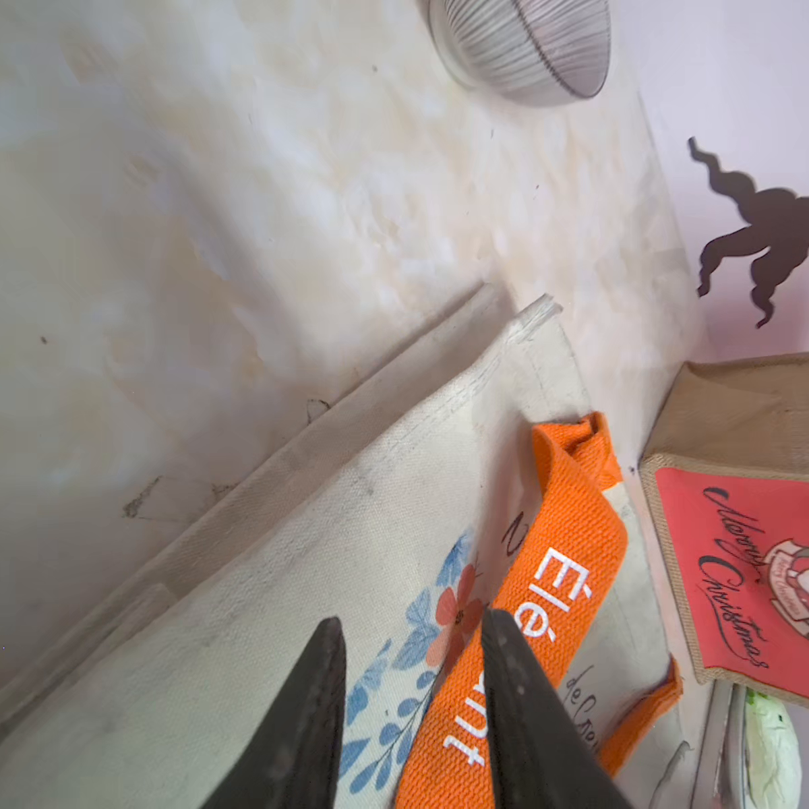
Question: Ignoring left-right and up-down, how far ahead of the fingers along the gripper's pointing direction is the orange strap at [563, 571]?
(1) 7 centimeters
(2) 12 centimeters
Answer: (1) 7 centimeters

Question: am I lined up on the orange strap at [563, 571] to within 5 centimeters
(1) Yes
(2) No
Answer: (2) No

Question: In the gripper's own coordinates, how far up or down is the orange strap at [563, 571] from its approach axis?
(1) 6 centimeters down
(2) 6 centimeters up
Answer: (1) 6 centimeters down

